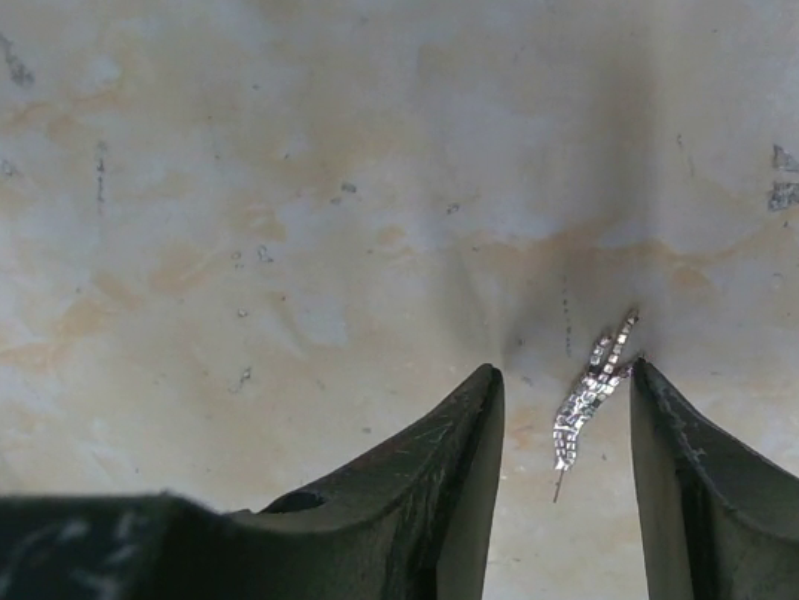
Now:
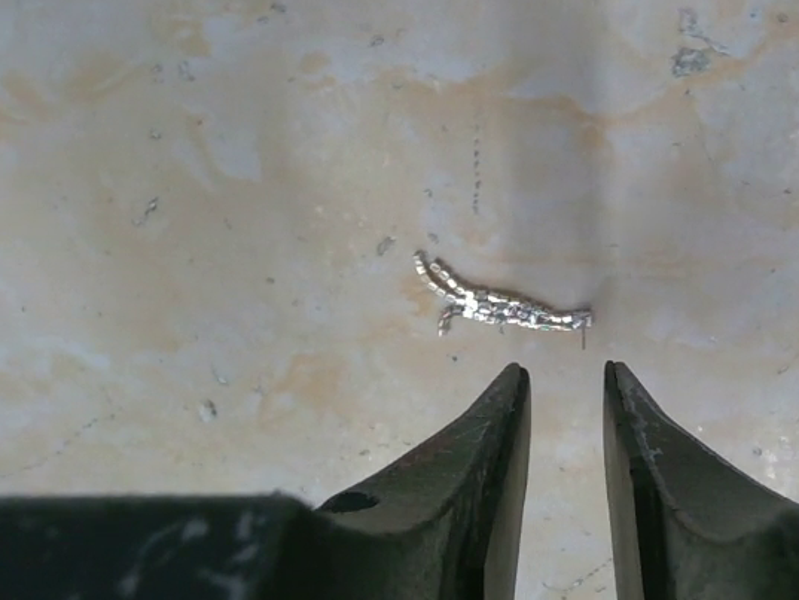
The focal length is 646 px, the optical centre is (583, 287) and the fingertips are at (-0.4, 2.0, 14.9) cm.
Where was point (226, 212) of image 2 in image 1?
[318, 374]
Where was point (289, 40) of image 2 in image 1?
[364, 217]
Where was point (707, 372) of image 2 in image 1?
out of view
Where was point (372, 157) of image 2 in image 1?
[458, 314]
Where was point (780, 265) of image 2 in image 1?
out of view
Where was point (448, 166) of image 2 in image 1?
[537, 315]
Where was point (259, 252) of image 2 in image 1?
[354, 406]
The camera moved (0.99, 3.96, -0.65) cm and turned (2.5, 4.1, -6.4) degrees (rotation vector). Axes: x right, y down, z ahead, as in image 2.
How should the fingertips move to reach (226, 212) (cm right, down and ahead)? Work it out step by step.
In image 1: (318, 374)
Lens distortion: small
Without the rotation = (318, 374) rotated by (-2.5, -4.1, 6.4) degrees = (250, 372)
Parallax in y = 372 - 212 = 160 px
Pixels from centre = 372 - 287 = 85 px
Depth = (focal length * move down - pixels from centre * move ahead) / parallax = (646 * 3.96 - 85 * (-0.65)) / 160 = (2558.16 - (-55.25)) / 160 = 2613.41 / 160 = 16.3 cm
Right of the camera = (x - centre x) * depth / focal length = (226 - 583) * 16.3 / 646 = -9.0 cm
Down from the camera = (y - centre y) * depth / focal length = (212 - 287) * 16.3 / 646 = -1.9 cm
Offset = (right, down, depth) - fingertips = (-9.0, -1.9, 16.3) - (-0.4, 2.0, 14.9) = (-8.6, -3.9, 1.4) cm
Between the fingers? no
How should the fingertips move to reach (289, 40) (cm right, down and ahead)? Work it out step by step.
In image 1: (364, 217)
Lens distortion: small
Without the rotation = (364, 217) rotated by (-2.5, -4.1, 6.4) degrees = (320, 217)
Parallax in y = 217 - 40 = 177 px
Pixels from centre = 217 - 287 = -70 px
Depth = (focal length * move down - pixels from centre * move ahead) / parallax = (646 * 3.96 - (-70) * (-0.65)) / 177 = (2558.16 - 45.5) / 177 = 2512.66 / 177 = 14.2 cm
Right of the camera: about -6.6 cm
Down from the camera: about -5.5 cm
Offset = (right, down, depth) - fingertips = (-6.6, -5.5, 14.2) - (-0.4, 2.0, 14.9) = (-6.2, -7.5, -0.7) cm
Between the fingers? no
